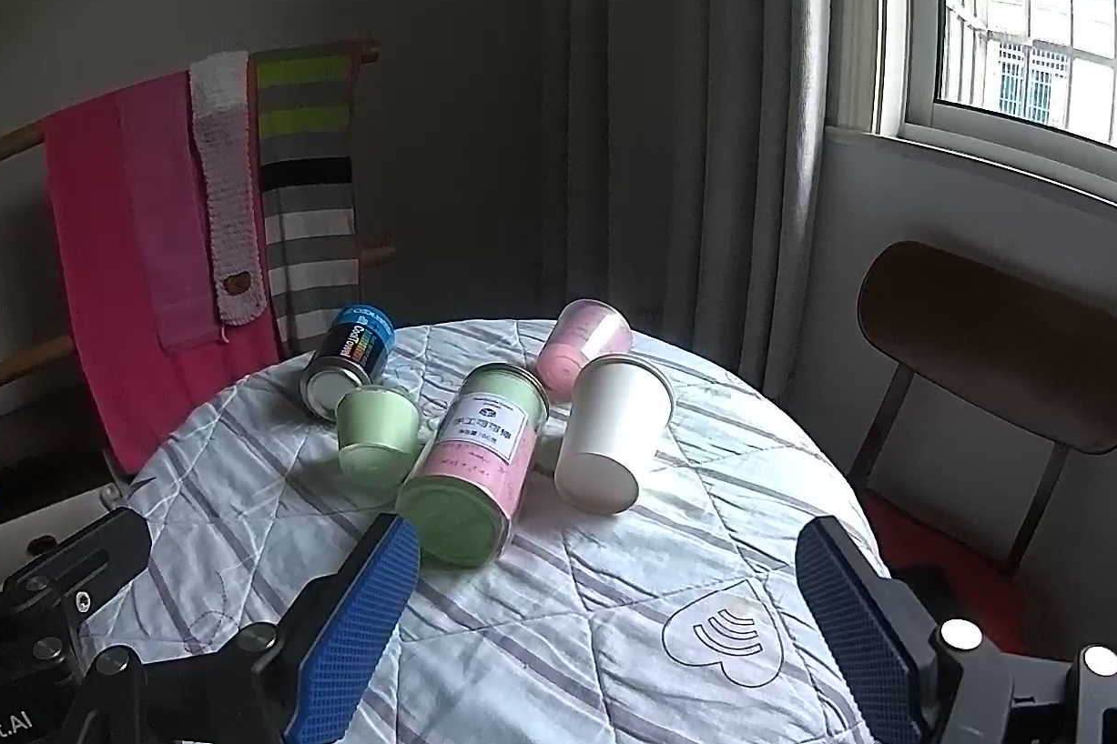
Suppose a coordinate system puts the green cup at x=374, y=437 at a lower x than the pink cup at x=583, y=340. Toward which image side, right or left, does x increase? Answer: right
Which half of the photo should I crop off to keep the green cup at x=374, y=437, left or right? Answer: right
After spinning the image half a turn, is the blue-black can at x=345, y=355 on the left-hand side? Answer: no
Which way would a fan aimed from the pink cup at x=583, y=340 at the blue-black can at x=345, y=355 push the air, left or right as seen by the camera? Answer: left
